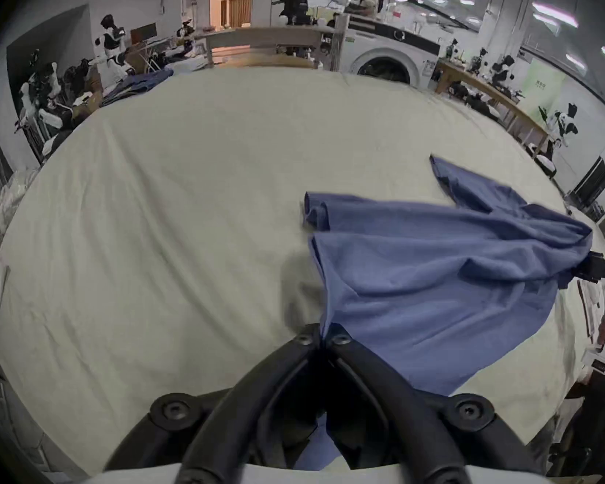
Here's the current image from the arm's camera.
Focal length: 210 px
Point [454, 318] is how far from the camera?
Answer:
15.3cm
So how far is point [454, 318] from point [211, 112]?
Answer:
50.7cm
From this vantage point, how far off is point [211, 112]?
Answer:
34.4cm
Depth of point [258, 225] from the viewer?
Answer:
21.1cm
Which object lies further away from the lens, point [350, 301] or point [480, 99]?
Answer:
point [480, 99]
does point [422, 342] exceed 8cm in distance from the camera
Answer:
yep
Where along the depth axis is point [470, 93], counting from the camera?
Answer:
248.8cm
